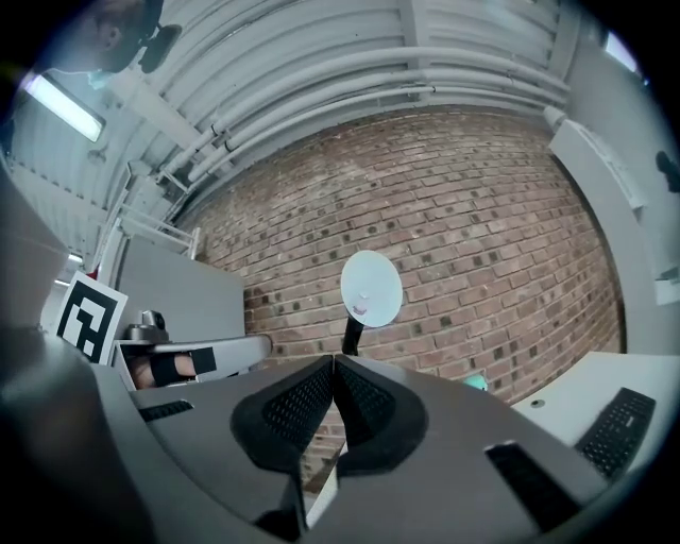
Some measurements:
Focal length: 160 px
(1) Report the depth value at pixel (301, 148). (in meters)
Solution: The depth is 0.943 m.
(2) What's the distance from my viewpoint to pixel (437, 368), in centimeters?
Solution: Pixel (437, 368) sits about 45.2 cm away.
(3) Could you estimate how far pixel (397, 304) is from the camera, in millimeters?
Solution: 325 mm, roughly.
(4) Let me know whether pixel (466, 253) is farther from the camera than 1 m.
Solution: No.
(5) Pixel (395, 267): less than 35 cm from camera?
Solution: No.
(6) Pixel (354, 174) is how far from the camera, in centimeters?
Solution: Looks like 74.9 cm.
